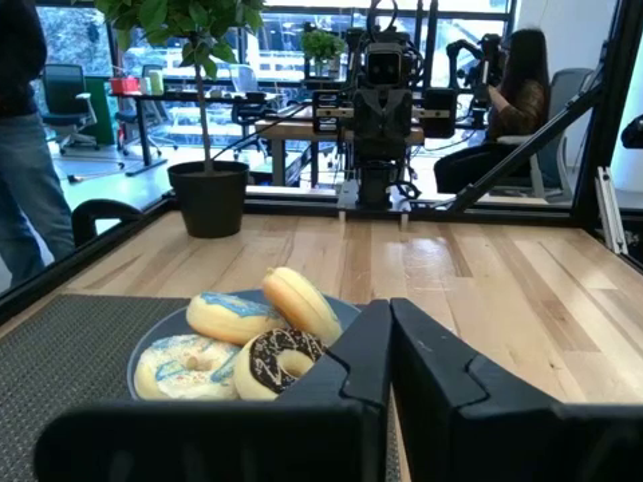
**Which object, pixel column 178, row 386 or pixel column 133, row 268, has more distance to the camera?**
Pixel column 133, row 268.

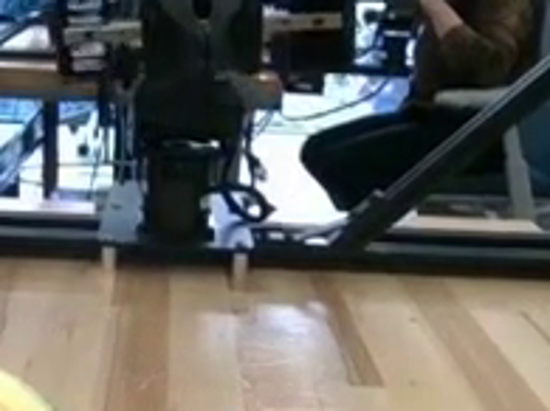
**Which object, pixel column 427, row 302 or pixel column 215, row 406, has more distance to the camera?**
Pixel column 427, row 302.

